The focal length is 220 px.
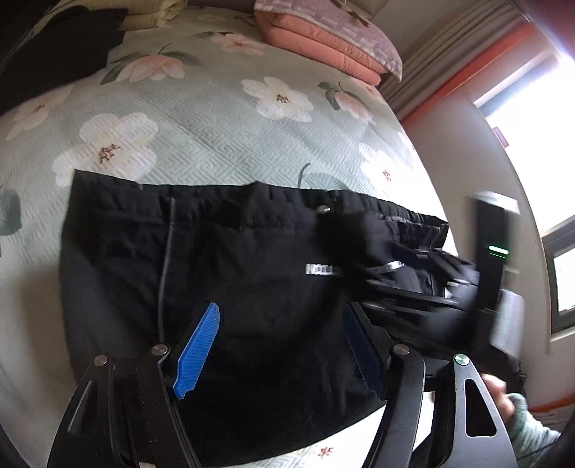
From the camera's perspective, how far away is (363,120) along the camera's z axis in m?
0.625

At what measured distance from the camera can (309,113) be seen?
49.4cm

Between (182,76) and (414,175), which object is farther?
(414,175)

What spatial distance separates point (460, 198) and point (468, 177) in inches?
6.16

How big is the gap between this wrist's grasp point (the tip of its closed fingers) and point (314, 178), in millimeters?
330

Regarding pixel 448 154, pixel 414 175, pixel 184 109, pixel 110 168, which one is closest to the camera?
pixel 110 168

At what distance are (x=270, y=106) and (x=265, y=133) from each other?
10.8 cm

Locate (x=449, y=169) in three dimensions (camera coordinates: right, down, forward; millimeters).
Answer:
(1099, -510, 1114)

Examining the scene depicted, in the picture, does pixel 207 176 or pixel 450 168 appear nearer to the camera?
pixel 207 176

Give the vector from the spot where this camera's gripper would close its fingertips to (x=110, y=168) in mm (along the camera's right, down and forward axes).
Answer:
(-261, -151, 113)

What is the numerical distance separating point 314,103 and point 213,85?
28.3 cm

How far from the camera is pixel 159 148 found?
0.290m

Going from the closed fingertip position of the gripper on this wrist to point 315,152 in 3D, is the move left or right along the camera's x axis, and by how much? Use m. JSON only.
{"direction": "right", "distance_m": 0.067}

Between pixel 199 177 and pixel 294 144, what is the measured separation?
215 millimetres

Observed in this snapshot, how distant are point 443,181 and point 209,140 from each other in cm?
148.0

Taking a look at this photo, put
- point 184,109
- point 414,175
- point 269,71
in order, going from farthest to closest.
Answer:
1. point 414,175
2. point 269,71
3. point 184,109

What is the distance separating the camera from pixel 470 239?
3.406 ft

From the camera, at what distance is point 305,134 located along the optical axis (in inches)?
17.73

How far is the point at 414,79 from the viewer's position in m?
1.051

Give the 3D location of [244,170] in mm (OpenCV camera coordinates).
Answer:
(-65, -123, 347)

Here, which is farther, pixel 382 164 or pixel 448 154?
pixel 448 154

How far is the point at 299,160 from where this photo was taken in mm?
411

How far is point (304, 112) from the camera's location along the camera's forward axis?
488 mm

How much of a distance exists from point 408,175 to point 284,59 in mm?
592

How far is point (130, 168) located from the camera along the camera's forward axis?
0.259 meters

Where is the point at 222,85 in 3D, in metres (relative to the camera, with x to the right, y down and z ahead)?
(-0.143, -0.368, 0.401)
